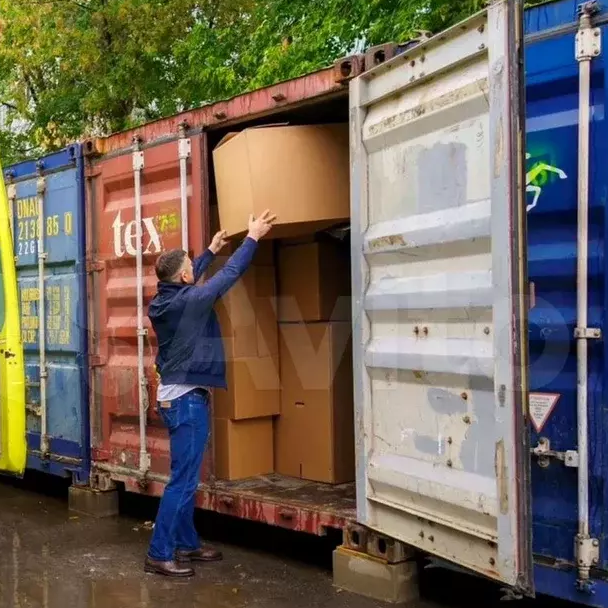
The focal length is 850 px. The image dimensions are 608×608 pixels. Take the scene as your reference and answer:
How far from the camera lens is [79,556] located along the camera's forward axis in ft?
17.1

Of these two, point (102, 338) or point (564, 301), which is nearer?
point (564, 301)

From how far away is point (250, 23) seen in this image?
11.1 m

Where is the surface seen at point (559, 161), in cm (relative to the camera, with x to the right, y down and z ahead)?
(108, -60, 367)

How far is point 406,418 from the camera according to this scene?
159 inches

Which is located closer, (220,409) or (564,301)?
(564,301)

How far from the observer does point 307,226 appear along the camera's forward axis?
15.9ft

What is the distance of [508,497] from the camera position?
10.7 feet

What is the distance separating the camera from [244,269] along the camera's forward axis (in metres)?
4.62

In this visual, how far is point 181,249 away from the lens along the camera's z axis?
518 centimetres

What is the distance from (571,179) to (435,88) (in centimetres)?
73

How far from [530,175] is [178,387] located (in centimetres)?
223

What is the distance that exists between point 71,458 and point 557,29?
4534 mm

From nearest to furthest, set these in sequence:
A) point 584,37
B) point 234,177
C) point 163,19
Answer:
point 584,37
point 234,177
point 163,19

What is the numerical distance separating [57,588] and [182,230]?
2224 millimetres

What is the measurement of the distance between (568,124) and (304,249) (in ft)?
7.11

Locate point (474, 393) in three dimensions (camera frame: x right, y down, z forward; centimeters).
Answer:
(72, 38, 360)

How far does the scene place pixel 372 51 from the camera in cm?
433

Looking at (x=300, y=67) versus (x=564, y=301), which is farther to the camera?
(x=300, y=67)

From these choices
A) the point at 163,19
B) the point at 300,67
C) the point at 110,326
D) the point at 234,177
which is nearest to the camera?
the point at 234,177

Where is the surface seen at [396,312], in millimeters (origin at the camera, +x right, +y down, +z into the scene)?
(447, 42, 4131)

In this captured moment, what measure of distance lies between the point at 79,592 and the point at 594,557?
268 centimetres

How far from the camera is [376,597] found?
432 centimetres
